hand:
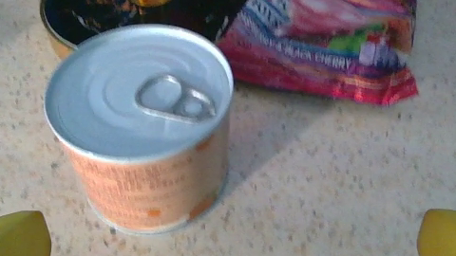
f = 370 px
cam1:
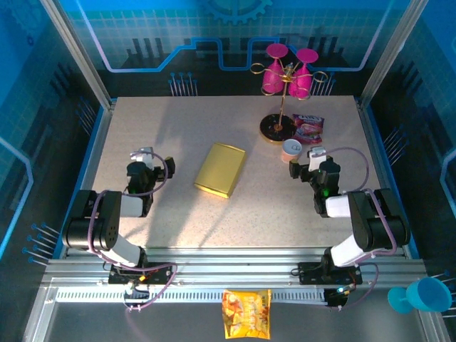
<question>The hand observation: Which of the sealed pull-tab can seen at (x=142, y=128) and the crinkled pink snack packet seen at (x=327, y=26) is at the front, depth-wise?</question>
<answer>The sealed pull-tab can.</answer>
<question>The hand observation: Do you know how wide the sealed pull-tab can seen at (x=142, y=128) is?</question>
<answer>About 69mm.</answer>
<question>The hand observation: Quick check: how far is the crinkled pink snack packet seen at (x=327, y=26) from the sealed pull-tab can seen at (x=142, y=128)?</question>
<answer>About 140mm.</answer>
